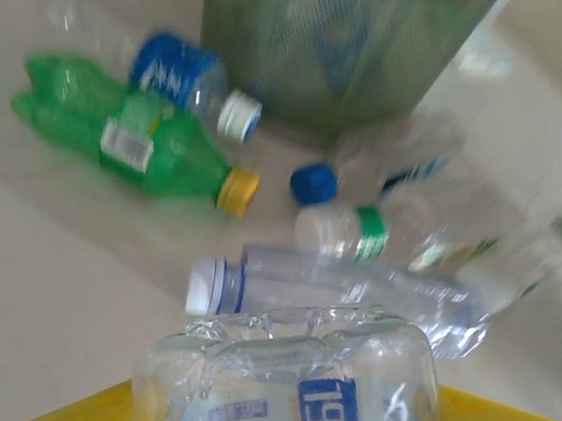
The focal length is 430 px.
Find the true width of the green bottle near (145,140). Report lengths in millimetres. 52 millimetres
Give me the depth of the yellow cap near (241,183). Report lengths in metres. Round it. 0.27 metres
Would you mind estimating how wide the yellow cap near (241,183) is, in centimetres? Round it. 2 centimetres
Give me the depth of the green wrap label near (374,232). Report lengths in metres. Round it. 0.28 metres
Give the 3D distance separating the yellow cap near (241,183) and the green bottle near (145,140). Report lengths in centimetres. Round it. 6 centimetres
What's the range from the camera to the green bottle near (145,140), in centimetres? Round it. 25 centimetres
